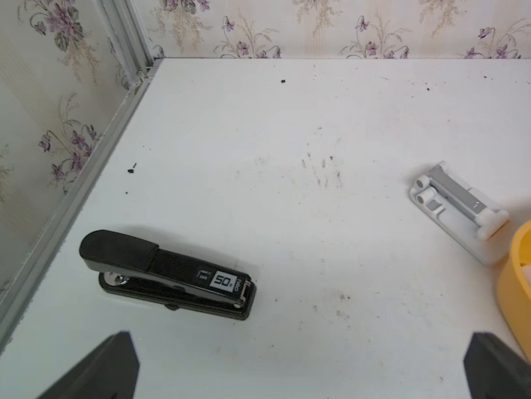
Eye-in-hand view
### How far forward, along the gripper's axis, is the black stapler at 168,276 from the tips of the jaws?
Close to 5.6 in.

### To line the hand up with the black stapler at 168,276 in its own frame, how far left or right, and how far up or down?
It's 4.7 in to the left and 4.4 in down in the gripper's frame.

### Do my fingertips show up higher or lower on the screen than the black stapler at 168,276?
In the shot, the fingertips appear lower than the black stapler at 168,276.

